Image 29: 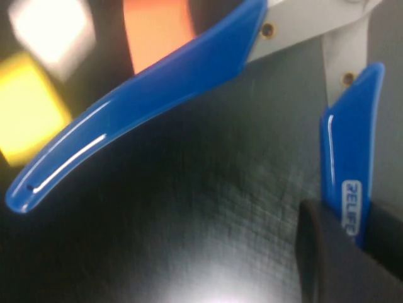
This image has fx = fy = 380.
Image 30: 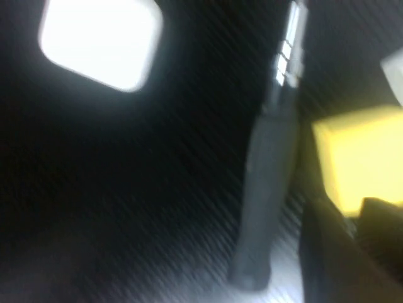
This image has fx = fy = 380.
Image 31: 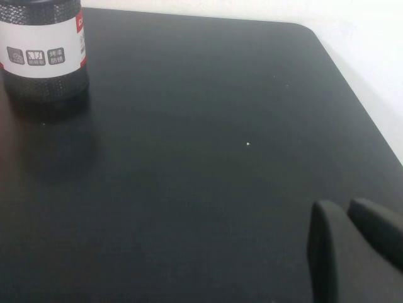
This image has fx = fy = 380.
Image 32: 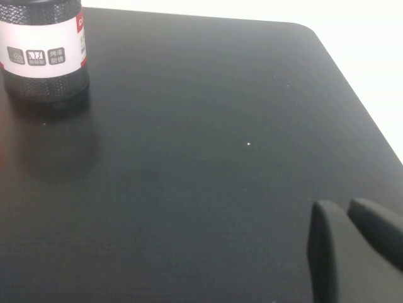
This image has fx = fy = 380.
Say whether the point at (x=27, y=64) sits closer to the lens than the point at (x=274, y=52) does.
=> Yes.
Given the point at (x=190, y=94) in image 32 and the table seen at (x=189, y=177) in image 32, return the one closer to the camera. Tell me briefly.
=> The table seen at (x=189, y=177) in image 32 sits closer.
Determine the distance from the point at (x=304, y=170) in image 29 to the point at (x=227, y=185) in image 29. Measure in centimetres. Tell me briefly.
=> Roughly 5.5 cm in a straight line.
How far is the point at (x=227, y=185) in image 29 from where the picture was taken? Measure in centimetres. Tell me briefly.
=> 25.4 cm.
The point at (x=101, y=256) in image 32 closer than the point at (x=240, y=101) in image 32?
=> Yes.
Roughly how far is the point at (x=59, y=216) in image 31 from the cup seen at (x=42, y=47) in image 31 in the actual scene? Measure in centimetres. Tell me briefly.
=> Roughly 16.4 cm.
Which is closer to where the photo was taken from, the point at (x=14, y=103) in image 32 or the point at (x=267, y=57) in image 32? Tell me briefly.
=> The point at (x=14, y=103) in image 32 is in front.
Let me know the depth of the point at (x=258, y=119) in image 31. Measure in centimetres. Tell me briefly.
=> It's about 39.3 cm away.
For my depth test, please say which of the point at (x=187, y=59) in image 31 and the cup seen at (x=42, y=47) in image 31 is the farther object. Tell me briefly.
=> The point at (x=187, y=59) in image 31 is further away.
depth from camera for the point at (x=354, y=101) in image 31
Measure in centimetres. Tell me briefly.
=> 44.3 cm.
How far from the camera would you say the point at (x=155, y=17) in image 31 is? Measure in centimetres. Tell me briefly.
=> Somewhere near 55.5 cm.
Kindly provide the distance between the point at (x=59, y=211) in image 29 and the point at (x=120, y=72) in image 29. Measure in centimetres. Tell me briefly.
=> About 9.3 cm.
